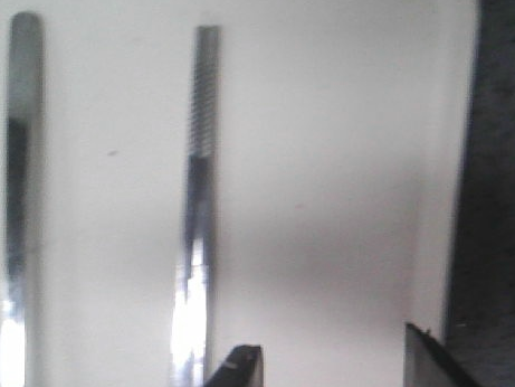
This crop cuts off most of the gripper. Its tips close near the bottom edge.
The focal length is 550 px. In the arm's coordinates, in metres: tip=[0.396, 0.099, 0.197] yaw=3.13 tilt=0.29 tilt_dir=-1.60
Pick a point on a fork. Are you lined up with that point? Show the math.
Fork: pixel (12, 257)
Spot straight below the gripper: (337, 311)
Offset right in the picture ≈ -0.106 m
Offset up in the picture ≈ 0.022 m
Picture right, in the arm's axes = (cos(yaw), sin(yaw)) = (cos(3.13), sin(3.13)) = (-1.000, 0.012)
Picture up, in the arm's axes = (-sin(yaw), cos(yaw)) = (-0.012, -1.000)
Move = offset right × picture right + offset up × picture up = -0.106 × (-1.000, 0.012) + 0.022 × (-0.012, -1.000) = (0.106, -0.023) m
New position = tip + move = (0.396, 0.099) + (0.106, -0.023) = (0.502, 0.076) m
Length of the move = √(0.106² + (-0.023)²) = 0.108 m
Lined up (within 0.02 m)? 0.108 ≥ 0.02, so no
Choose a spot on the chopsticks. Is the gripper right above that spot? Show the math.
Chopsticks: pixel (197, 235)
Spot straight below the gripper: (337, 311)
Offset right in the picture ≈ -0.047 m
Offset up in the picture ≈ 0.027 m
Picture right, in the arm's axes = (cos(yaw), sin(yaw)) = (cos(3.13), sin(3.13)) = (-1.000, 0.012)
Picture up, in the arm's axes = (-sin(yaw), cos(yaw)) = (-0.012, -1.000)
Move = offset right × picture right + offset up × picture up = -0.047 × (-1.000, 0.012) + 0.027 × (-0.012, -1.000) = (0.047, -0.028) m
New position = tip + move = (0.396, 0.099) + (0.047, -0.028) = (0.443, 0.071) m
Length of the move = √(0.047² + (-0.028)²) = 0.055 m
Lined up (within 0.02 m)? 0.055 ≥ 0.02, so no
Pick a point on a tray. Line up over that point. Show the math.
Tray: pixel (331, 145)
Spot straight below the gripper: (337, 311)
Offset right in the picture ≈ -0.002 m
Offset up in the picture ≈ 0.057 m
Picture right, in the arm's axes = (cos(yaw), sin(yaw)) = (cos(3.13), sin(3.13)) = (-1.000, 0.012)
Picture up, in the arm's axes = (-sin(yaw), cos(yaw)) = (-0.012, -1.000)
Move = offset right × picture right + offset up × picture up = -0.002 × (-1.000, 0.012) + 0.057 × (-0.012, -1.000) = (0.001, -0.057) m
New position = tip + move = (0.396, 0.099) + (0.001, -0.057) = (0.397, 0.042) m
Length of the move = √(0.001² + (-0.057)²) = 0.057 m
Already lined up (within 0.02 m)? 0.057 ≥ 0.02, so no
